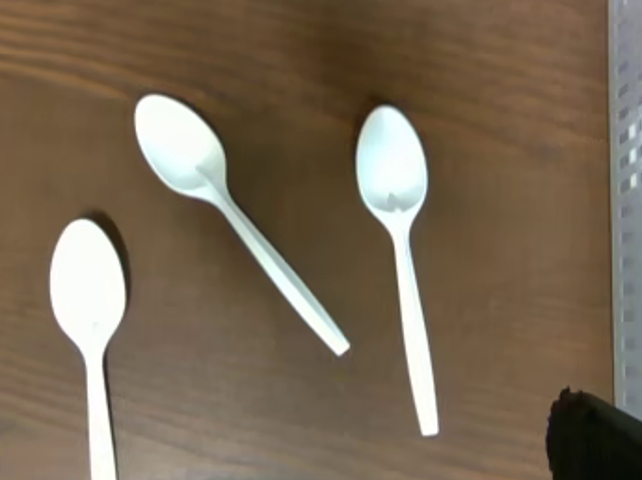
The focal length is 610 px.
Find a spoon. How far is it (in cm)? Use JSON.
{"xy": [389, 160], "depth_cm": 32.1}
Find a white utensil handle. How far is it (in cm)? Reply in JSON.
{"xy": [406, 272], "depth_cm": 31.7}
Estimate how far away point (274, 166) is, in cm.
33.3
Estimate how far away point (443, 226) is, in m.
0.325
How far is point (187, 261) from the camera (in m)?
0.321
